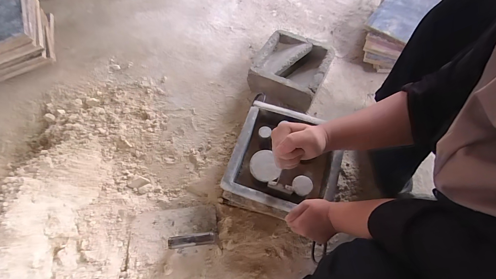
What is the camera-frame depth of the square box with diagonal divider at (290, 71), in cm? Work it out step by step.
Opposite edges: (255, 55), (322, 82)
Actual size across the view ~ 22.1 cm
Size in pixels = sqrt((322 - 255)**2 + (82 - 55)**2) = 72 px
Focal length ~ 240 px
Distance from the camera = focal length * actual size / size in pixels = 240 * 22.1 / 72 = 73.7 cm
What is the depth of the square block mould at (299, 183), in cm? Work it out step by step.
Opposite edges: (306, 113), (265, 214)
Actual size across the view ~ 26.1 cm
Size in pixels = sqrt((306 - 265)**2 + (214 - 113)**2) = 109 px
Distance from the camera = focal length * actual size / size in pixels = 240 * 26.1 / 109 = 57.5 cm
